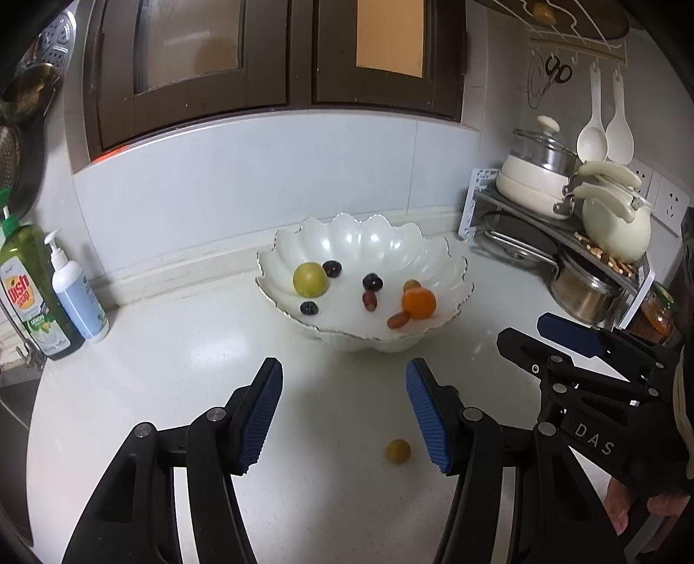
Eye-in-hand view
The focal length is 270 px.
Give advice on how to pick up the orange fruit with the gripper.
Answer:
Lower the open jaws around its sides and close them gently so it isn't squashed, taking care not to bump the bowl's rim.
Checking: how far is the spot at (411,274) from my camera right now, in mm? Digits only.
Answer:
410
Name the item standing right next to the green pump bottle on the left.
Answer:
A white pump bottle with a blue label
what depth is the white scalloped bowl at (451,278) at
(Unit: mm) Digits only.
Answer:
351
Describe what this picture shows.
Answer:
Black gripper jaws with blue pads reach over a white kitchen counter holding a scalloped white bowl of small fruits, with pump bottles on the left and pots on a rack on the right.
the depth at the rack at (544,226), in mm? Digits only.
Answer:
352
If you measured from the camera, would the small yellow fruit at (398,450) or the yellow-green plum at (309,280) be closer?
Answer:
small yellow fruit
